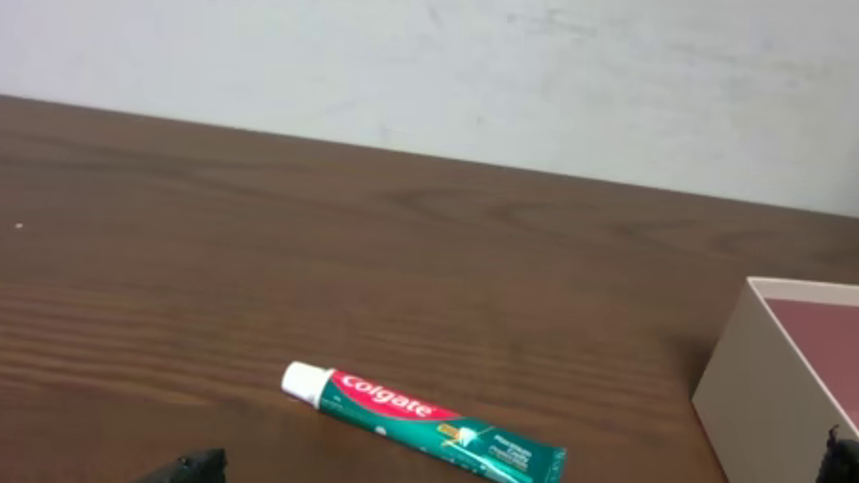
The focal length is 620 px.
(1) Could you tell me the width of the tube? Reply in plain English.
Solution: roughly 2.2 cm
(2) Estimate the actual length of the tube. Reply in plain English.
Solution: It's about 14.6 cm long.
